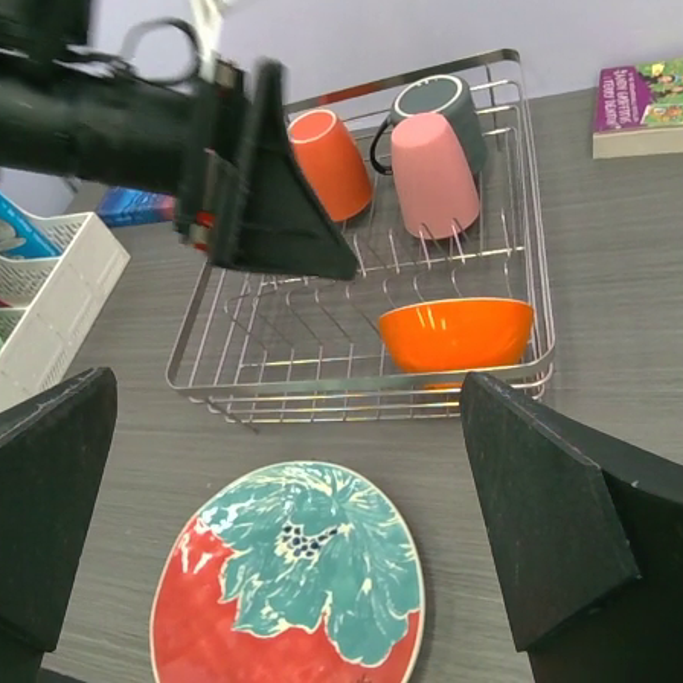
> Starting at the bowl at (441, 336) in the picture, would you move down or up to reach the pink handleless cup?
up
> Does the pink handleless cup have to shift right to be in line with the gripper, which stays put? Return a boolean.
false
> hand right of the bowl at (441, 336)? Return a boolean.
false
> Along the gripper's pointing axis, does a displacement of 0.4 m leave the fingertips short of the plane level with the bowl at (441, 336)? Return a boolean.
false
